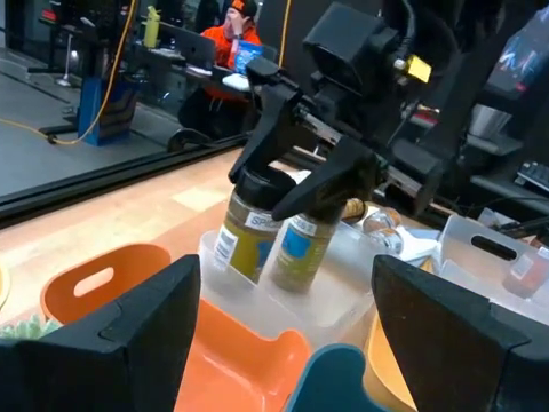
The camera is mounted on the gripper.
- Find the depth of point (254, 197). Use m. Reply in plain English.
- The range from the camera to point (254, 197) is 0.267 meters.
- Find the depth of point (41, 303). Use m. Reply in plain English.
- The range from the camera to point (41, 303) is 0.191 meters.
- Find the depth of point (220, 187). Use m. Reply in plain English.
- The range from the camera to point (220, 187) is 0.569 meters.
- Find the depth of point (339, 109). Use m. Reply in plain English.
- The range from the camera to point (339, 109) is 0.289 meters.
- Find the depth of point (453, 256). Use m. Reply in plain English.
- The range from the camera to point (453, 256) is 0.573 meters.
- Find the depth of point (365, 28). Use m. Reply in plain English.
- The range from the camera to point (365, 28) is 0.240 meters.
